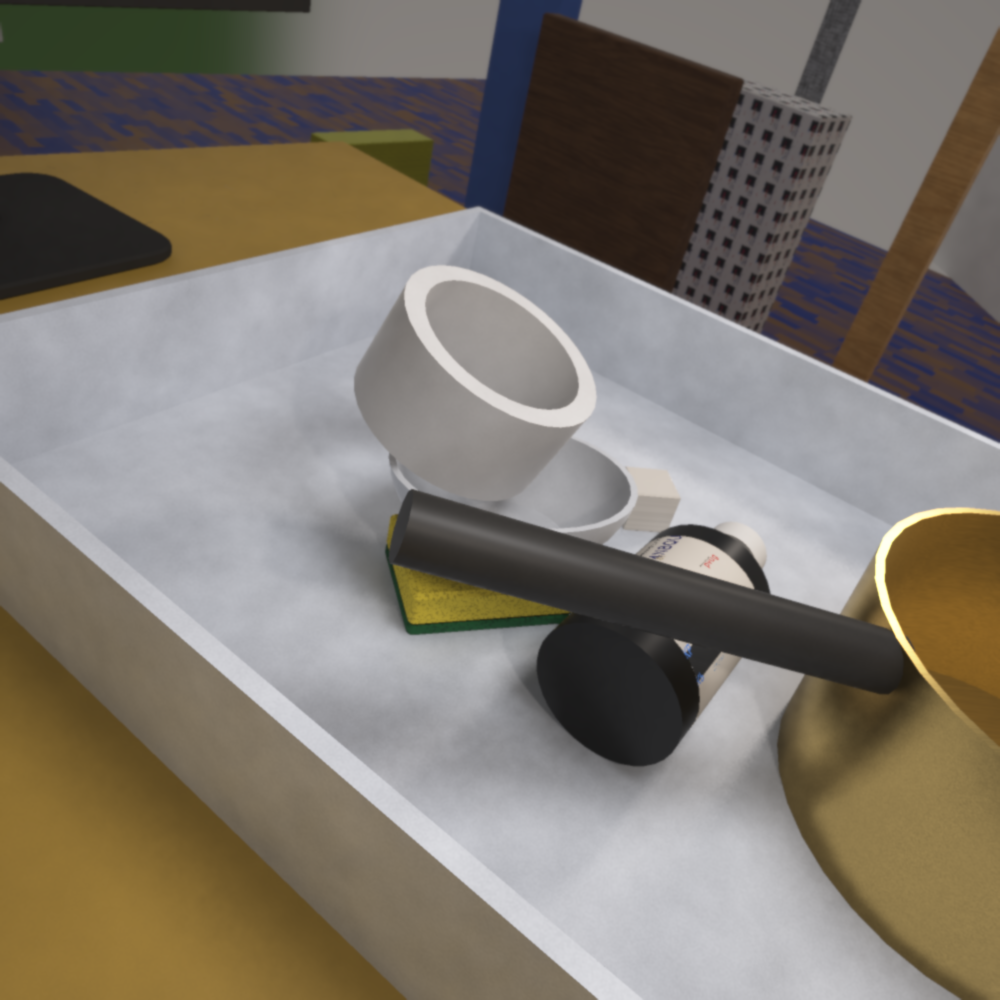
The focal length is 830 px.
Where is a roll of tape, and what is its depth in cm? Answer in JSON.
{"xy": [456, 408], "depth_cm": 31.8}
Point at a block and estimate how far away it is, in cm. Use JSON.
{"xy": [652, 500], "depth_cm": 43.7}
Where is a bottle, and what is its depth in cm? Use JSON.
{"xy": [641, 672], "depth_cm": 29.5}
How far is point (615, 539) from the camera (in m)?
0.441
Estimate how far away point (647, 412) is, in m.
0.559
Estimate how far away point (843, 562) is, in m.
0.466
